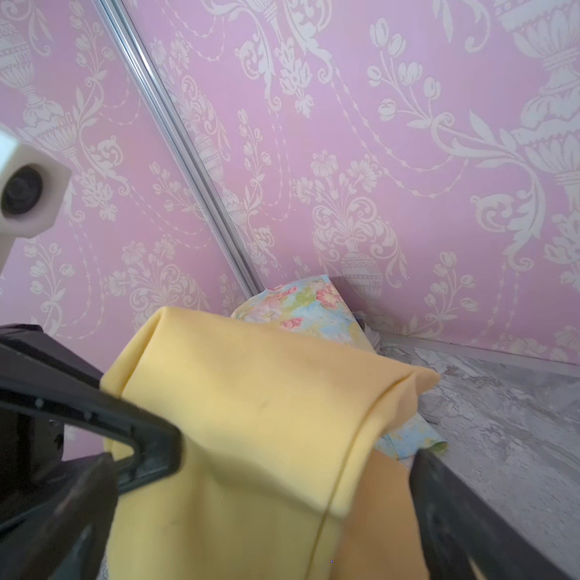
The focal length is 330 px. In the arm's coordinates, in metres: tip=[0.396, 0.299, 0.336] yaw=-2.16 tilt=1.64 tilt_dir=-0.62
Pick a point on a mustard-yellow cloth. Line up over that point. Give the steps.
Mustard-yellow cloth: pixel (282, 405)
Where the gripper would land: (256, 468)
Gap right in the picture: about 0.012 m
Gap up in the picture: about 0.011 m
Picture right, in the arm's axes = (cos(yaw), sin(yaw)) = (cos(-2.16), sin(-2.16)) = (-0.556, -0.831)
Picture up, in the arm's axes = (-sin(yaw), cos(yaw)) = (0.831, -0.556)
Move = gap right * picture right + gap up * picture up = 0.012 * (-0.556, -0.831) + 0.011 * (0.831, -0.556) = (0.002, -0.016) m
Target = tip + move = (0.396, 0.299) + (0.002, -0.016) = (0.398, 0.283) m
Length of the move = sqrt(0.002^2 + (-0.016)^2) = 0.016 m
Lined up before the move (within 0.02 m)? 0.016 < 0.02, so yes
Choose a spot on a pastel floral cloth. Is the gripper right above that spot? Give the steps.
Pastel floral cloth: pixel (304, 305)
Where the gripper would land: (256, 468)
Gap right in the picture: about 0.009 m
Gap up in the picture: about 0.396 m
Picture right, in the arm's axes = (cos(yaw), sin(yaw)) = (cos(-2.16), sin(-2.16)) = (-0.556, -0.831)
Picture up, in the arm's axes = (-sin(yaw), cos(yaw)) = (0.831, -0.556)
Move = gap right * picture right + gap up * picture up = 0.009 * (-0.556, -0.831) + 0.396 * (0.831, -0.556) = (0.324, -0.228) m
Target = tip + move = (0.396, 0.299) + (0.324, -0.228) = (0.720, 0.071) m
Length of the move = sqrt(0.324^2 + (-0.228)^2) = 0.396 m
Lined up (within 0.02 m)? 0.396 >= 0.02, so no
